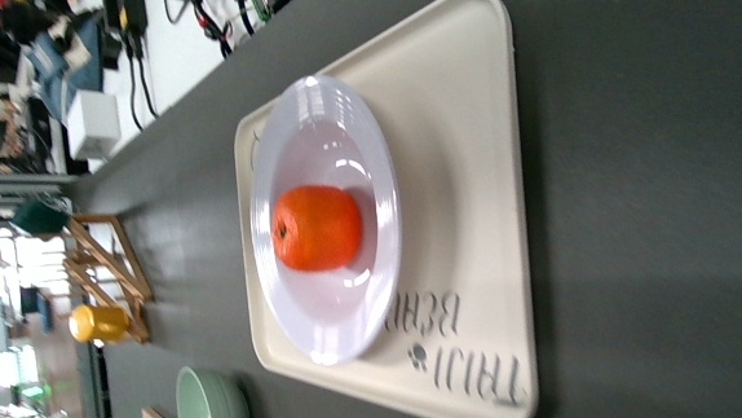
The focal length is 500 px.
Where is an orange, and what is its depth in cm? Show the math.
Pixel: (317, 220)
Edge pixels: (272, 228), (361, 228)
Apparent size = 361 − 272 = 89 px
True size ≈ 6.8 cm
Distance = focal length × true size ÷ apparent size = 500 × 6.8 ÷ 89 = 38.2 cm
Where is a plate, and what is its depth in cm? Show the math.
Pixel: (323, 139)
Edge pixels: (325, 77), (325, 364)
Apparent size = 364 − 77 = 287 px
True size ≈ 21.9 cm
Distance = focal length × true size ÷ apparent size = 500 × 21.9 ÷ 287 = 38.2 cm
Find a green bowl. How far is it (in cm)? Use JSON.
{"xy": [213, 414], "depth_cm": 56.4}
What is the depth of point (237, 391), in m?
0.610
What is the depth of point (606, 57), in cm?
24.0
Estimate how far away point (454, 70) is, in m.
0.309
